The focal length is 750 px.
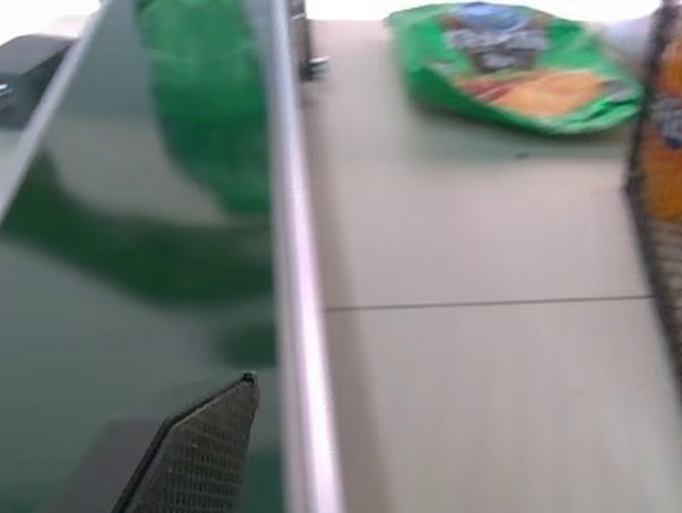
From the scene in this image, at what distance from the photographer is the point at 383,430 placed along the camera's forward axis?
0.855 feet

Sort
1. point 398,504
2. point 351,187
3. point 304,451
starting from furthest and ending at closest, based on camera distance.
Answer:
point 351,187
point 398,504
point 304,451

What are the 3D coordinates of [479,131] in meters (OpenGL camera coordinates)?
(0.084, 0.076, -0.453)

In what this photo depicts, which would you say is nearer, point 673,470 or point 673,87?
point 673,470

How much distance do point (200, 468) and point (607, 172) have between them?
1.218 ft

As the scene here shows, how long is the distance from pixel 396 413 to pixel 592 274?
12.6cm

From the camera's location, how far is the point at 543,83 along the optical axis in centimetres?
47.5

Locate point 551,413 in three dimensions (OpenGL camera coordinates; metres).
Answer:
(0.077, -0.058, -0.264)

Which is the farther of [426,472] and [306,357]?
[426,472]

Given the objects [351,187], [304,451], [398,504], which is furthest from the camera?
[351,187]

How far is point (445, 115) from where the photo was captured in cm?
47.1

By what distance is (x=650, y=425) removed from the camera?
25.7 centimetres

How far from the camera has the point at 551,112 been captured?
0.443m

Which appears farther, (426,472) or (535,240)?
(535,240)

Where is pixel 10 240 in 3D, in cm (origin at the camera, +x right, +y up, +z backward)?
(-9.4, 0.4, -22.8)

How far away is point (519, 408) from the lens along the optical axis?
267mm

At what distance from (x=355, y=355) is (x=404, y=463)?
5.8 centimetres

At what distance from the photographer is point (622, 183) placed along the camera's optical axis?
0.395m

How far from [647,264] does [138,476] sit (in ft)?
1.020

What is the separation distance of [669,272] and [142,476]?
0.313m

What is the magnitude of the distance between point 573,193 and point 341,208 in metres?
0.124

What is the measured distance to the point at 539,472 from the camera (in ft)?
0.793

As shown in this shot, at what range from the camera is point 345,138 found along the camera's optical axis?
1.472 feet
